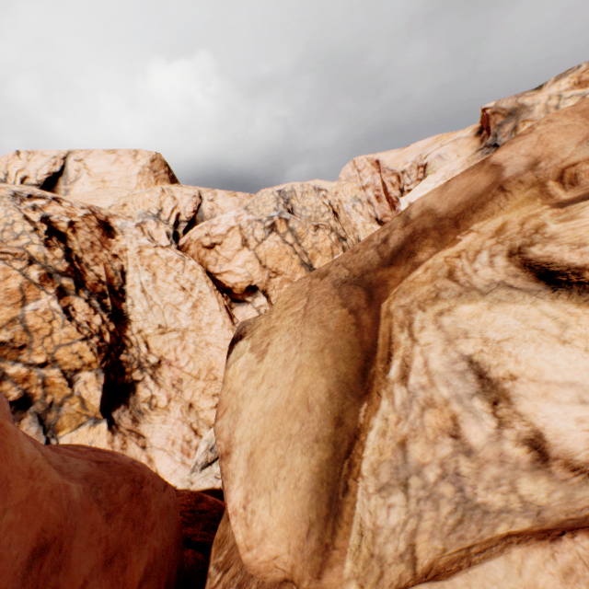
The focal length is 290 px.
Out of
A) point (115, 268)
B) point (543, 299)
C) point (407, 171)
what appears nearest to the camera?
point (543, 299)

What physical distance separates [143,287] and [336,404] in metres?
26.5

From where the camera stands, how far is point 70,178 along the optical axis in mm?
55562

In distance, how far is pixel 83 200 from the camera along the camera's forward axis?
109ft

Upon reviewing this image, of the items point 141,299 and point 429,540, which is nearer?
point 429,540

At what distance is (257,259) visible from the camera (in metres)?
32.4

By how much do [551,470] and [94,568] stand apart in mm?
6076

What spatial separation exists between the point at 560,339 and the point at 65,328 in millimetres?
24285

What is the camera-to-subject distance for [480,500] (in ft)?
8.48

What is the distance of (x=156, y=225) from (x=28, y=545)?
3212 cm

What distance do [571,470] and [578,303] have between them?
66.3 inches

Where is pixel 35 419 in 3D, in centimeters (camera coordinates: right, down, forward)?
(-1655, 797, 1881)

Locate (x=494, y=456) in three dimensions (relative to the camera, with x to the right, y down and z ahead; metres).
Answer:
(1.72, 1.39, 2.52)

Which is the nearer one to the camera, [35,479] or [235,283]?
[35,479]

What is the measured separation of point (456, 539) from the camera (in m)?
2.68

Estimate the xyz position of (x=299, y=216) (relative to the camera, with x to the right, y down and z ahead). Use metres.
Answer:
(0.63, -9.70, 36.72)

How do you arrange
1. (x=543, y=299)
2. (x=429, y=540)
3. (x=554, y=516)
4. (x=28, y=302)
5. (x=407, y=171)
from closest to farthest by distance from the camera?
1. (x=554, y=516)
2. (x=429, y=540)
3. (x=543, y=299)
4. (x=28, y=302)
5. (x=407, y=171)

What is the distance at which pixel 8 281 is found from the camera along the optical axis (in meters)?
18.2

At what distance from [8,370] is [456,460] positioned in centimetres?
2434

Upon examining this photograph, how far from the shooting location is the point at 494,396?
280 centimetres

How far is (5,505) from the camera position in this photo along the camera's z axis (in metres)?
3.48

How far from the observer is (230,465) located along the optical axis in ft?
12.8

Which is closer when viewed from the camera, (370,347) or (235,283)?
(370,347)
